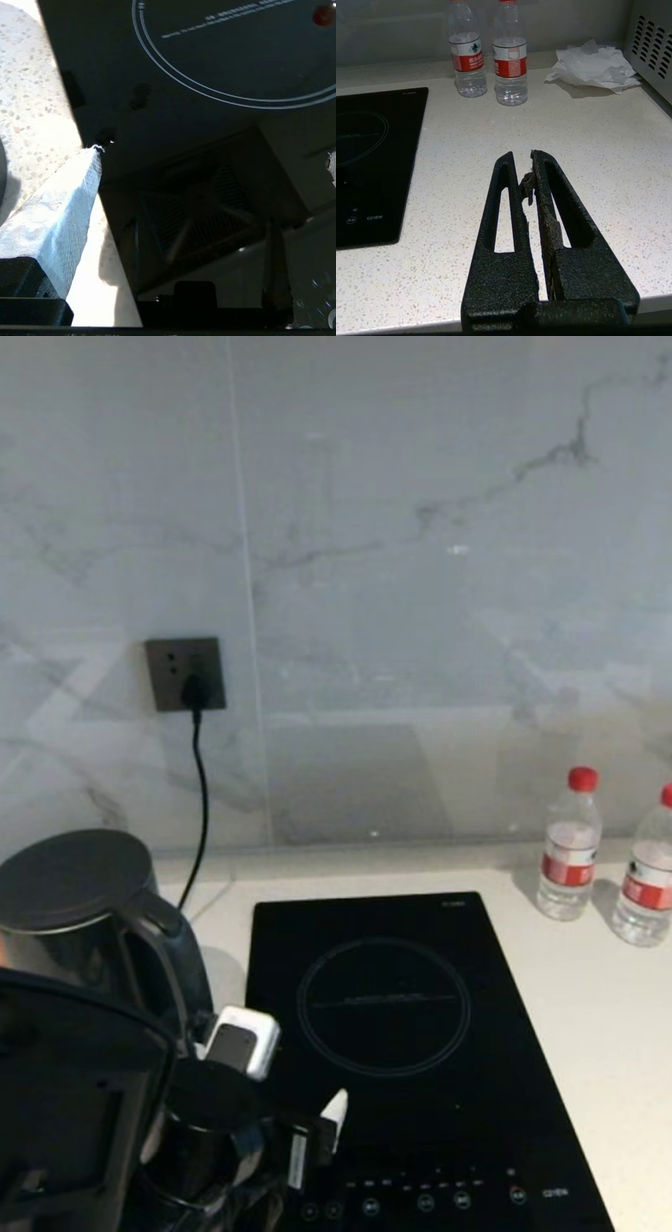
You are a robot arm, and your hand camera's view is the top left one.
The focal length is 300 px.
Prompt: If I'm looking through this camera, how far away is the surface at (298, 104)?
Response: Along the camera's viewing axis, the surface at (298, 104) is 200 mm out.

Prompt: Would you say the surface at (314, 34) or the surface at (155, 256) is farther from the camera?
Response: Of the surface at (314, 34) and the surface at (155, 256), the camera is farther from the surface at (314, 34).

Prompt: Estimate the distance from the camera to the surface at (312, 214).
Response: From the lens, the surface at (312, 214) is about 166 mm away.

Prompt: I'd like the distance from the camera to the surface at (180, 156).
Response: The range from the camera to the surface at (180, 156) is 188 mm.

